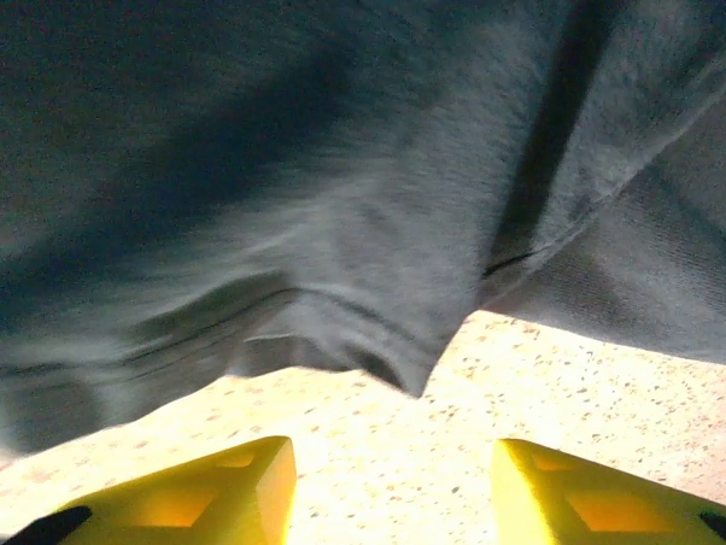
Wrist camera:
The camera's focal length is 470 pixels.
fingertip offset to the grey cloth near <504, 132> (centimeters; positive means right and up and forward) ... (+2, +6, +3)
